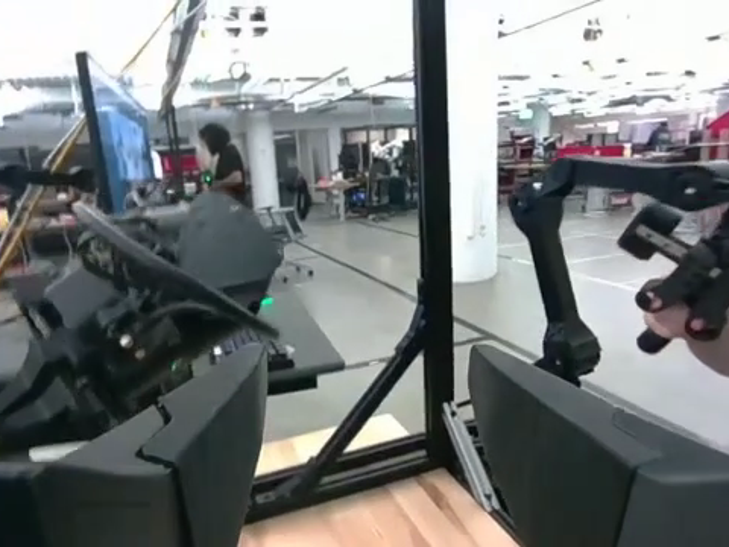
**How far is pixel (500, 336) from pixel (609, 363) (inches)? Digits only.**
27.0

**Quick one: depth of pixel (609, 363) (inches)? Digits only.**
120.2

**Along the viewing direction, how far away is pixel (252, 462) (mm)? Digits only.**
91

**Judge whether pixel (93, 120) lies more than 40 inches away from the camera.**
no

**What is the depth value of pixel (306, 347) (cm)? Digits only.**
109.2

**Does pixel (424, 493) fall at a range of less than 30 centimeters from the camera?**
no

